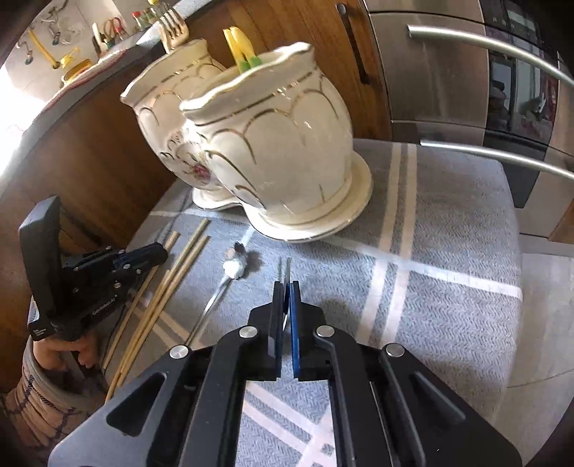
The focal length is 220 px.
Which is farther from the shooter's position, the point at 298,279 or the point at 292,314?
the point at 298,279

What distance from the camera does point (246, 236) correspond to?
0.622ft

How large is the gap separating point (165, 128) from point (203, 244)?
115 millimetres

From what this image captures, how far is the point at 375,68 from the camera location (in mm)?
263

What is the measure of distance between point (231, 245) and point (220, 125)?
11.7 centimetres

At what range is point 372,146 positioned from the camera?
0.19 m

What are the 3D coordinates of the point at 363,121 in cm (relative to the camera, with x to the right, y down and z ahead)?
(15.1, -21.8, 36.5)

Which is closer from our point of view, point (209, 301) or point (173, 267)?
point (209, 301)

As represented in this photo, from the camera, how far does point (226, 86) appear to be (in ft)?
0.24

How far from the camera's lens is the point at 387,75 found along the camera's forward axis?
26.7 centimetres

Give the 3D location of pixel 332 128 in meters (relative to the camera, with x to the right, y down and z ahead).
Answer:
(0.024, -0.053, 0.098)

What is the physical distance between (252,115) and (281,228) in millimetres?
78

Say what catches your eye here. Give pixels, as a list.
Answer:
- fork (174,30)

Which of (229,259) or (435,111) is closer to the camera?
(229,259)

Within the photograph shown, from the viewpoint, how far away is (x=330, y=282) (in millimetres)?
138

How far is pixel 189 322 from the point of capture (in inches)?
6.27

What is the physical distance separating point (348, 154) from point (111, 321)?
305 mm

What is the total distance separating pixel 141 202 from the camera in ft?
1.36
